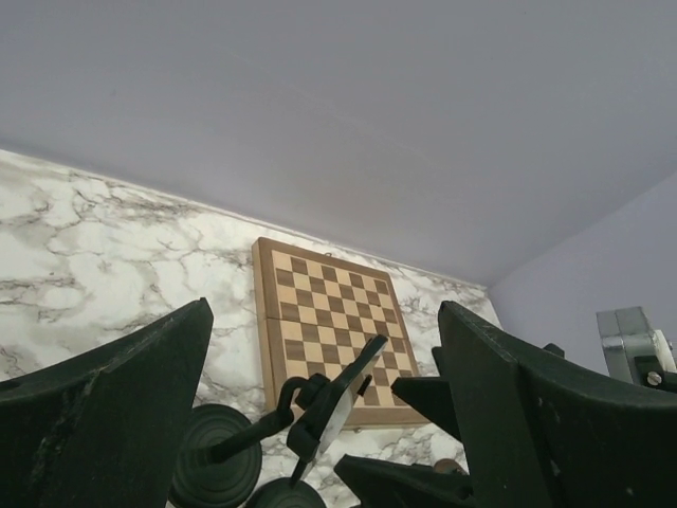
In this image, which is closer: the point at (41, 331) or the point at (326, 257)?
the point at (41, 331)

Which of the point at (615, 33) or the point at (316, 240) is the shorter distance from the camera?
the point at (615, 33)

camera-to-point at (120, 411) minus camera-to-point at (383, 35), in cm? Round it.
-40 centimeters

